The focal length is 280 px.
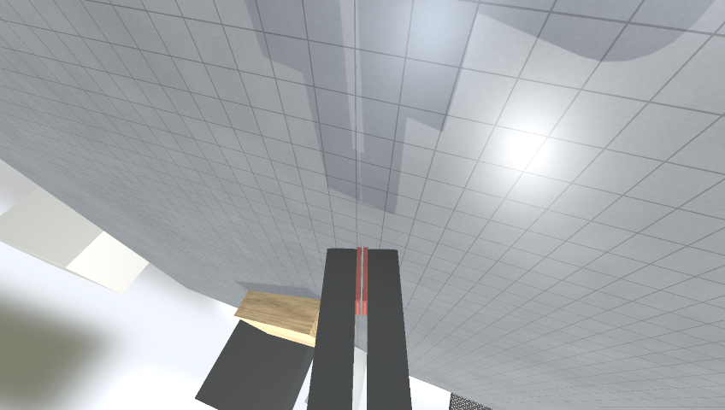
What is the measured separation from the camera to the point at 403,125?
0.087 metres

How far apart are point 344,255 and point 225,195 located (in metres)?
0.097

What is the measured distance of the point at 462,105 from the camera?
76mm

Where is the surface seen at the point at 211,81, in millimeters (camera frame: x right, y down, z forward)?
(-54, -44, 100)

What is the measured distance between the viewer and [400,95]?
8.0 centimetres

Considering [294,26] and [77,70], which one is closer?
[294,26]

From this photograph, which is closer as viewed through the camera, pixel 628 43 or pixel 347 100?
pixel 628 43

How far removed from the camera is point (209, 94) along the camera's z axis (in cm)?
10.6

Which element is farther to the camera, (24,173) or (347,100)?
(24,173)

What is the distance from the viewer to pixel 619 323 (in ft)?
0.441

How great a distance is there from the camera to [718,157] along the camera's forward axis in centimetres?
6.5

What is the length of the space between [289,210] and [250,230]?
0.061m

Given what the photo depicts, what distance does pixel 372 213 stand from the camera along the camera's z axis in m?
0.132

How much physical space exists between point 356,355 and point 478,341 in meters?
0.270

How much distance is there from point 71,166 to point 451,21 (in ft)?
0.985

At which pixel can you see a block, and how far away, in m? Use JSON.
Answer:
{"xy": [281, 315], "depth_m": 0.306}

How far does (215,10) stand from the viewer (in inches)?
3.10

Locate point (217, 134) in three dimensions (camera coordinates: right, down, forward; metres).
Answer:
(-0.064, -0.031, 0.124)
